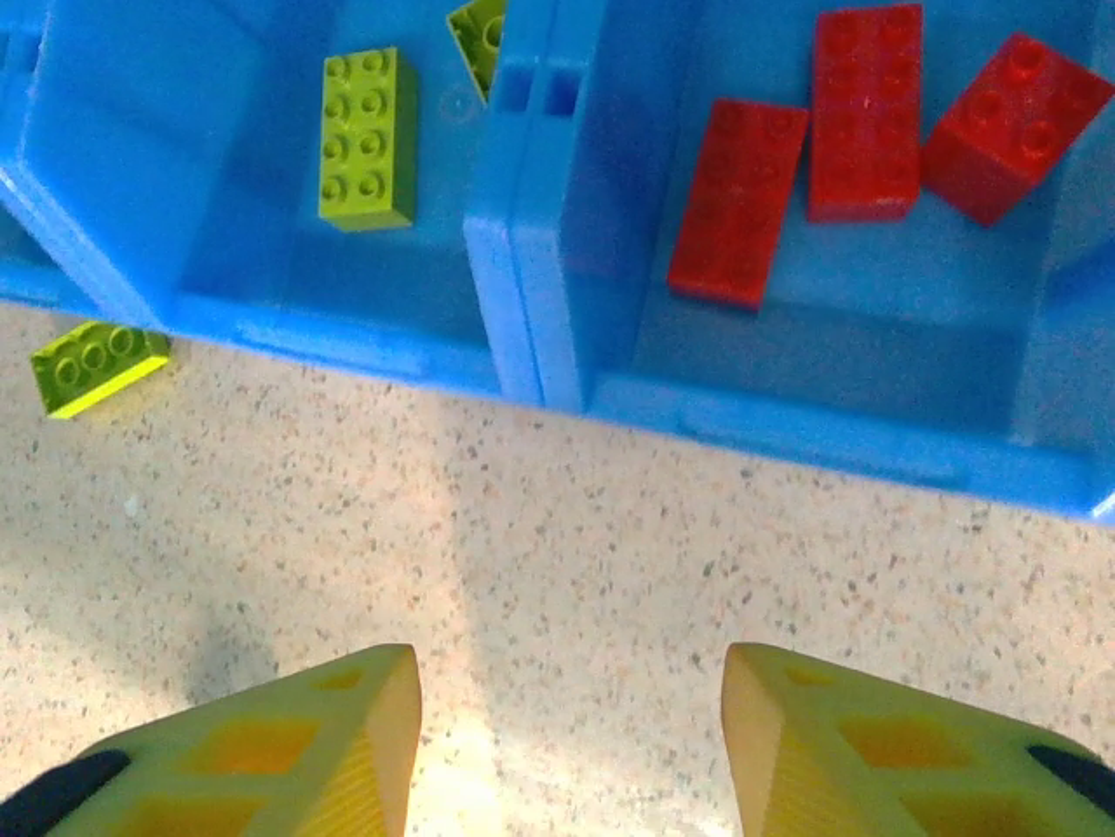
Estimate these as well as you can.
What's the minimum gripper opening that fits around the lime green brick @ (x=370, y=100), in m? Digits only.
0.035
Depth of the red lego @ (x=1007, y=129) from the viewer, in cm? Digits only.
18.5
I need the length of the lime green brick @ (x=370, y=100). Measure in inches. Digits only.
2.6
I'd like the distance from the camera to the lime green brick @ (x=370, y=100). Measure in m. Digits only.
0.256
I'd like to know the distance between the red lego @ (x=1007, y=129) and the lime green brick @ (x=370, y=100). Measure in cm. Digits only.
21.1
